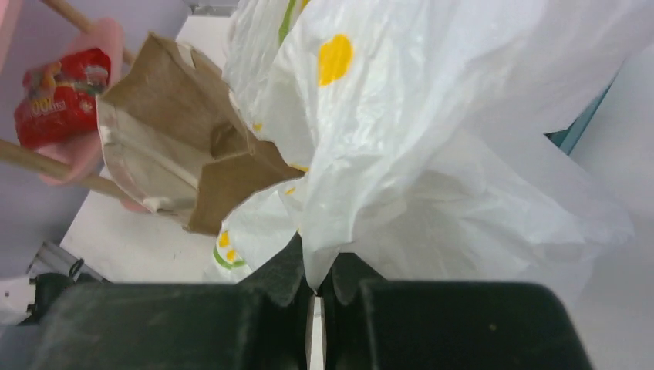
Q: Assess if pixel (78, 340) is at a larger distance from the camera than the red packet at (58, 96). Return a boolean.
A: false
Q: Give me the range from the camera to pixel (120, 267). A rough figure will do. Don't use digits.
A: seven hundred twenty millimetres
Q: Looking at this photo, is pixel (145, 31) or pixel (114, 166) farther from where the picture was taken?
A: pixel (145, 31)
Q: I'd like the distance from the camera to pixel (32, 191). A rough figure will do. Don't use digits.
A: seven hundred eighty-one millimetres
